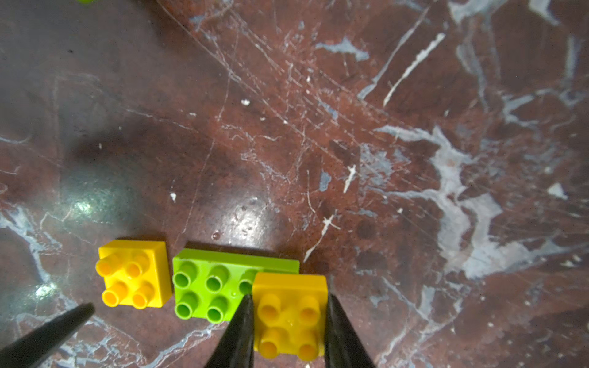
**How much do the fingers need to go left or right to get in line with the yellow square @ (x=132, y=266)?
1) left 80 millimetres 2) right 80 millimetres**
1

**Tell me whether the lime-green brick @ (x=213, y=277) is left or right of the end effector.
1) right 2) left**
2

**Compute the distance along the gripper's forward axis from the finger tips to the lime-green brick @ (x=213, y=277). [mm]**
10 millimetres

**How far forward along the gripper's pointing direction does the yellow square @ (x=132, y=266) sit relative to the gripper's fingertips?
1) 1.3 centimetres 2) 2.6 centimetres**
1

